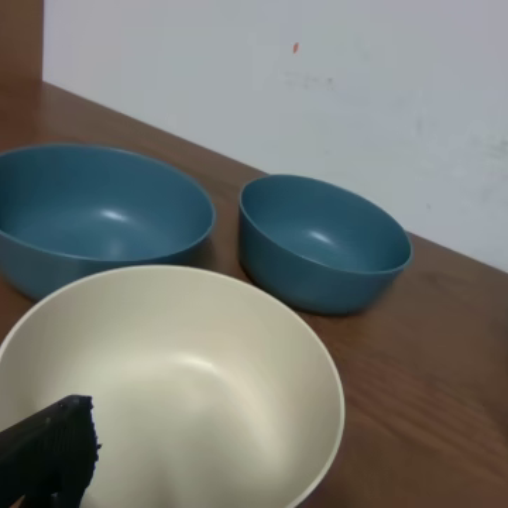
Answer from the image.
(1) Would a 0.9 metres advance of the TCP along its approach vector fall short of the dark blue bowl at (325, 247)? True or false?
Solution: False
(2) Should the TCP slide left or right to align with the dark blue bowl at (325, 247)?
Solution: right
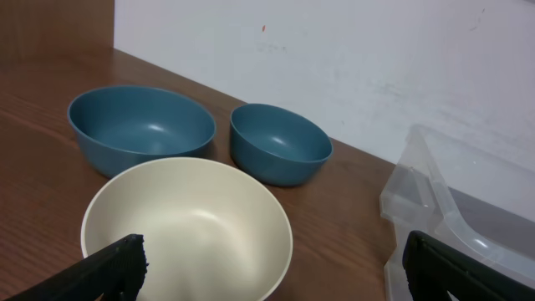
(3) Would a 0.6 metres advance of the TCP along its approach vector fall short of the dark blue bowl at (140, 124)? True or false?
Solution: False
(4) Should the TCP slide left or right to align with the dark blue bowl at (140, 124)?
Solution: left
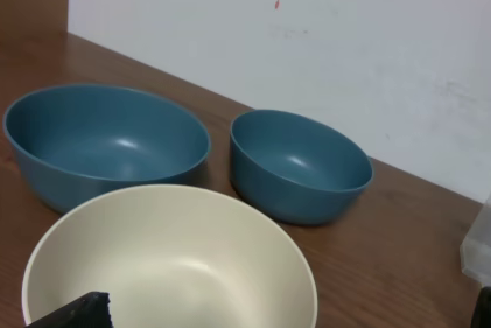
(5) Would a 0.1 metres advance of the TCP along its approach vector fall short of the dark blue bowl at (104, 139)? True or false?
Solution: True
(6) Should the TCP slide left or right to align with the dark blue bowl at (104, 139)?
Solution: left
